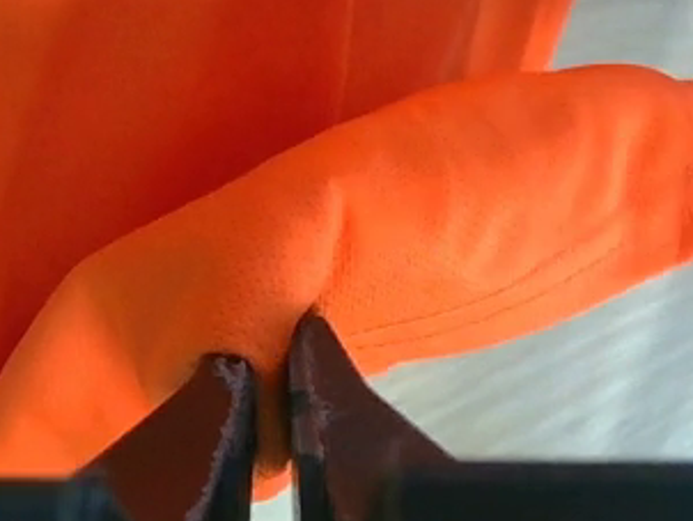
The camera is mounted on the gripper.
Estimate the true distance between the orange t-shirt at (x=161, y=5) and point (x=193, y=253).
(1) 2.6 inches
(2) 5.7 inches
1
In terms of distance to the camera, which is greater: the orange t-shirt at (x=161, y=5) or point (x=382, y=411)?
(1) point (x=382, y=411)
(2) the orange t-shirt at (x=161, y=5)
2
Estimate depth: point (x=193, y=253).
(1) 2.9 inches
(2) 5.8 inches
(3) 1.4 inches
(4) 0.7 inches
2
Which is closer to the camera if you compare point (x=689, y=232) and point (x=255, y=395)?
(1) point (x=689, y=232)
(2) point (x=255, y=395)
2
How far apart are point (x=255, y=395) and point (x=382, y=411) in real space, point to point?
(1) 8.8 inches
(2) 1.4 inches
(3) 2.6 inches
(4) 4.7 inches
2
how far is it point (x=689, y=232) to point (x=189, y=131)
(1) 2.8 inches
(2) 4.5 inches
2
